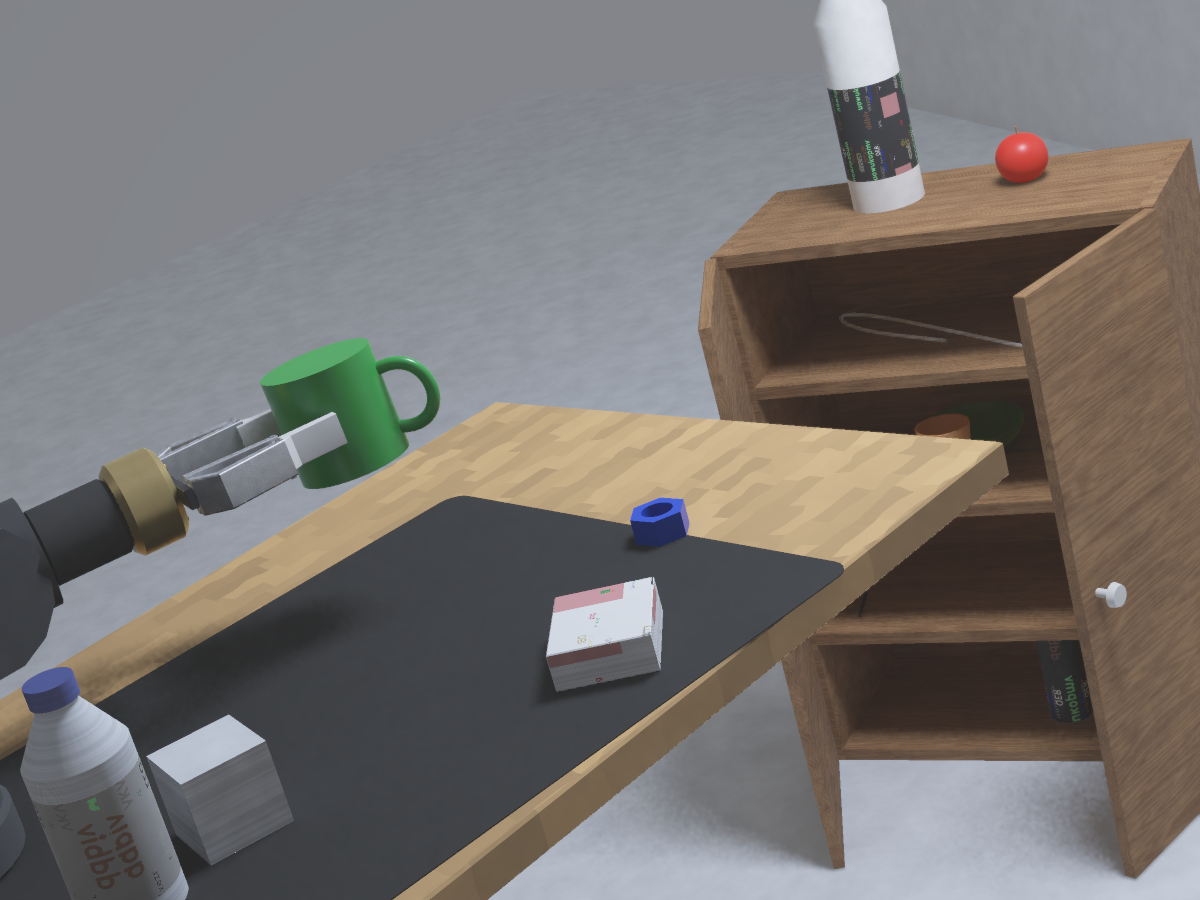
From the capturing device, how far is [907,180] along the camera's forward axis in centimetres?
252.8

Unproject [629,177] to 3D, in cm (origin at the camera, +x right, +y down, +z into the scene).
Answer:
(8.4, -78.0, 603.0)

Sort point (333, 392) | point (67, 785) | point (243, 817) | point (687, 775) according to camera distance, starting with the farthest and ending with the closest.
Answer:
point (687, 775) > point (333, 392) > point (243, 817) > point (67, 785)

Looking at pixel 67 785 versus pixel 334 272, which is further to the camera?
pixel 334 272

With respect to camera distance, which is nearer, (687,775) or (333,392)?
(333,392)

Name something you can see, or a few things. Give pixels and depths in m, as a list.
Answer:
- bottle (95, 798): 1.198 m
- nut (660, 522): 1.544 m

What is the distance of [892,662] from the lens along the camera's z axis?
2964mm

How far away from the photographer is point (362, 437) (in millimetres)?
1516

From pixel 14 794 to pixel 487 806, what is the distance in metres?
0.379

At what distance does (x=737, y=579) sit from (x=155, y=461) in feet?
1.363

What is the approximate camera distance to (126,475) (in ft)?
4.819

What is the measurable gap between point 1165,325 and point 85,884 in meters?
1.489

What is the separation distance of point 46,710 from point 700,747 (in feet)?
5.893

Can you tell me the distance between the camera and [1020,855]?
8.153 ft

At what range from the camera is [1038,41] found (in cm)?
516.2

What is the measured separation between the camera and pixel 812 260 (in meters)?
2.762

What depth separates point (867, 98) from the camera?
2485mm

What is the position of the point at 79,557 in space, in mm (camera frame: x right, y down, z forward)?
(-360, 74, 1459)
